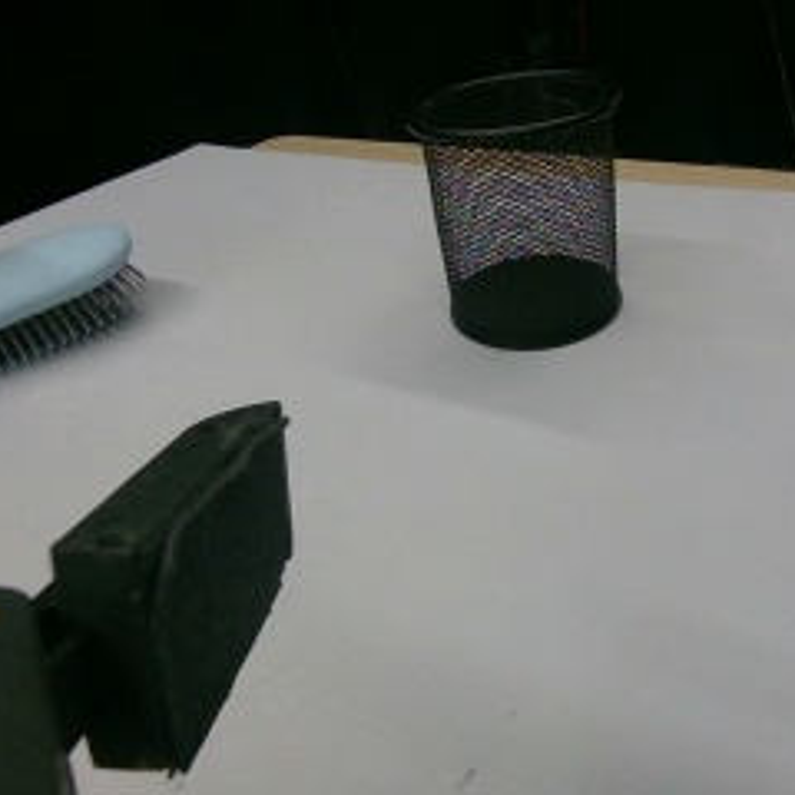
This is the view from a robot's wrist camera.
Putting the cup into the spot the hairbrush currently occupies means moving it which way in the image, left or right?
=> left
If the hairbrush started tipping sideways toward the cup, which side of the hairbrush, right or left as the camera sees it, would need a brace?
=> right
